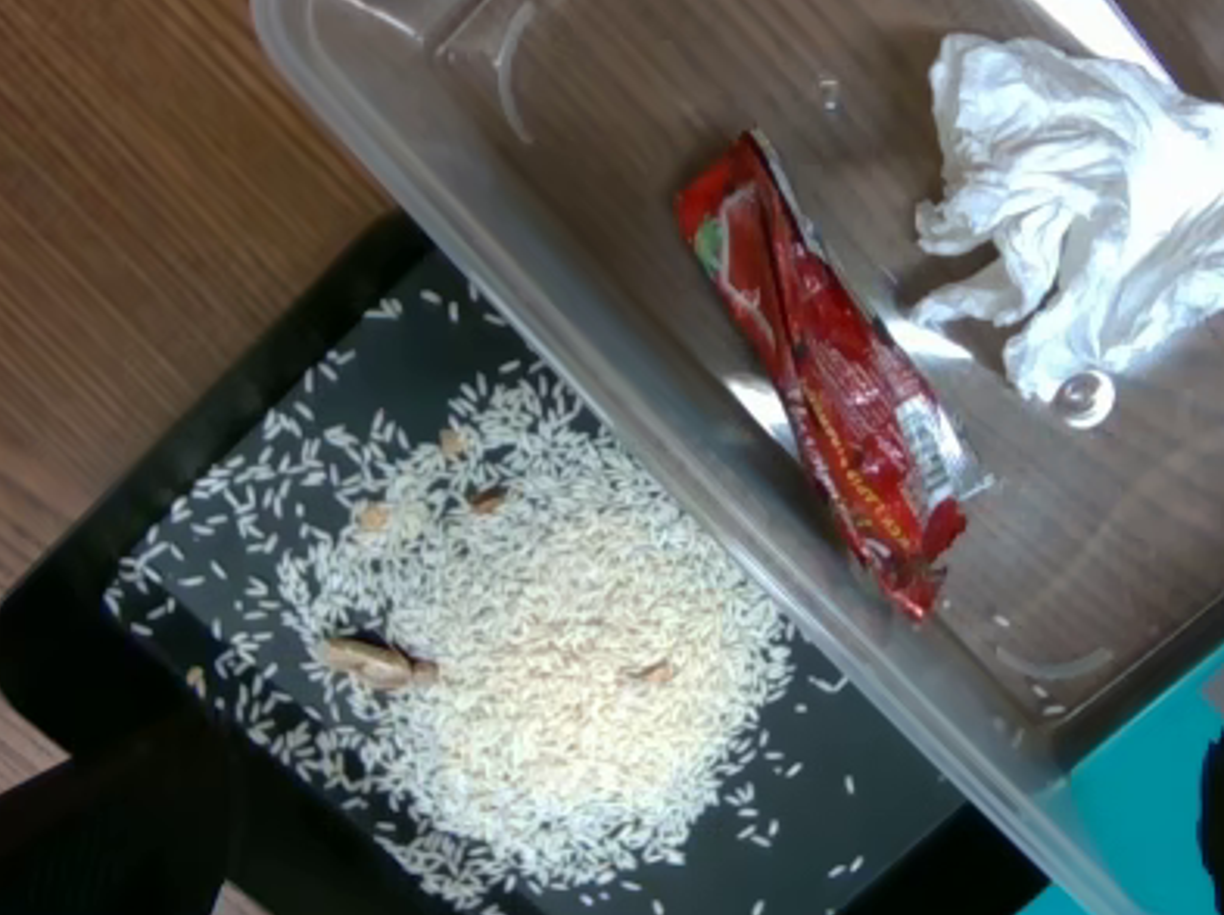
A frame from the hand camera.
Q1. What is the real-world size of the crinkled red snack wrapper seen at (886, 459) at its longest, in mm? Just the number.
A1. 133

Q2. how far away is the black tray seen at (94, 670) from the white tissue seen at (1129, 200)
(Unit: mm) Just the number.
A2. 318

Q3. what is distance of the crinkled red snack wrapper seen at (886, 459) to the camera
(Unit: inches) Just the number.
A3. 11.4

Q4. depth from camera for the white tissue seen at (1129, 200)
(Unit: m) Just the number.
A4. 0.247

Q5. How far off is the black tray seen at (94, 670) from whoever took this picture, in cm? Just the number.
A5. 29.8

